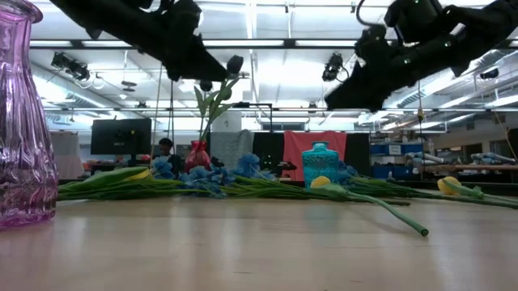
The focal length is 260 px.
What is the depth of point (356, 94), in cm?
41.9
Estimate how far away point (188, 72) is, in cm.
46.4
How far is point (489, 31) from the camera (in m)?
0.375
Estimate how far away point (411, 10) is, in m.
0.414
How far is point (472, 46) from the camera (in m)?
0.400
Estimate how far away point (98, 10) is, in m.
0.376
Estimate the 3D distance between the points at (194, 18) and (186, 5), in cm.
8.4
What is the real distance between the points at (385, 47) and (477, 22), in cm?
12.1
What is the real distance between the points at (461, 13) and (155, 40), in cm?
45.4
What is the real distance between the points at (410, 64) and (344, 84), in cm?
10.1
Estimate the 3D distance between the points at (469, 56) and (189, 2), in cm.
43.5
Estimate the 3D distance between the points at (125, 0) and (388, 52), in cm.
41.3
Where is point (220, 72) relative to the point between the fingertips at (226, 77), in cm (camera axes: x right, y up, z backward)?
-0.6, 0.1, 2.6
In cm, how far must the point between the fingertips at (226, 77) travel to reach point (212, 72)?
3.8
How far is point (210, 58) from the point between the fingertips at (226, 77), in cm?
4.9
